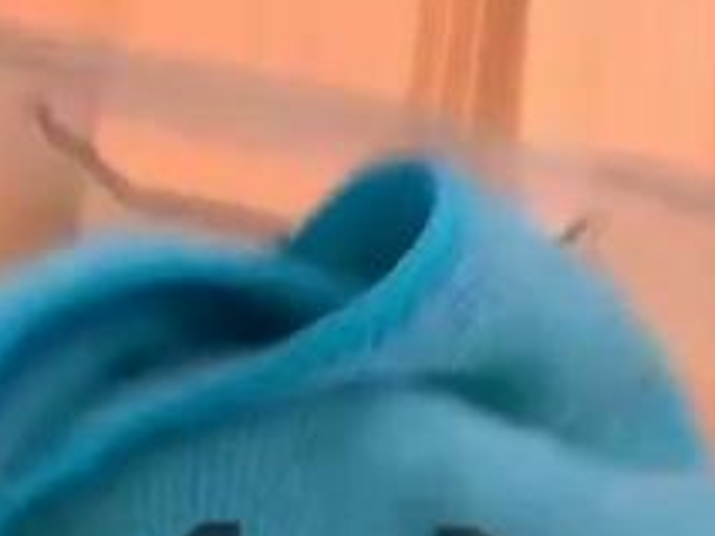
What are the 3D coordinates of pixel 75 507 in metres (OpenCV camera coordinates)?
(-0.033, 0.028, 0.122)

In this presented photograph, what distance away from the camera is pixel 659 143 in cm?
25.4

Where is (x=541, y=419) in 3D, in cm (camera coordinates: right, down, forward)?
(2.2, 1.9, 13.5)

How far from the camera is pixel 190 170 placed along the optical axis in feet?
0.803

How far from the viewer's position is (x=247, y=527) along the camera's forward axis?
0.122 metres

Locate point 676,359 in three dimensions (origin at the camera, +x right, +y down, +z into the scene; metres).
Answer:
(0.067, 0.020, 0.239)

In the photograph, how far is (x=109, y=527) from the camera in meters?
0.122

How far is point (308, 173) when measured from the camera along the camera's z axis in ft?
0.808

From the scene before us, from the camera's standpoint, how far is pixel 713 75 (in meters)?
0.260

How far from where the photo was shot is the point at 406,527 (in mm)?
120

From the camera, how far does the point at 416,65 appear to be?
256 millimetres

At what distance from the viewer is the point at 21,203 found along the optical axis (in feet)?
0.787
